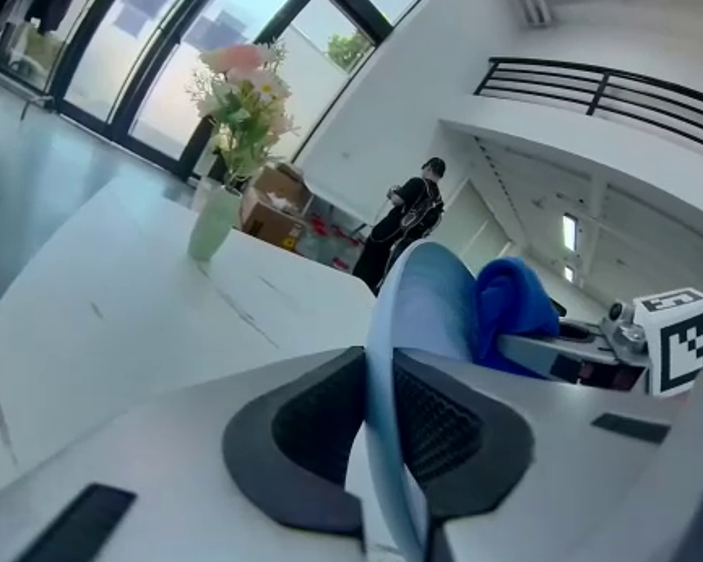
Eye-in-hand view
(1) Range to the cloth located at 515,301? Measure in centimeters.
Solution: The depth is 18.3 centimeters.
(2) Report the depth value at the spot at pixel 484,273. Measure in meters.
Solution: It's roughly 0.196 meters from the lens.
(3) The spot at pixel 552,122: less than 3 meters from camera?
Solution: yes
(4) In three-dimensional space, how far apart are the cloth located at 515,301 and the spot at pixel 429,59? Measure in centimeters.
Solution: Just about 322.6 centimeters.
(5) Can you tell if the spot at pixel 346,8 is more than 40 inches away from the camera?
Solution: yes
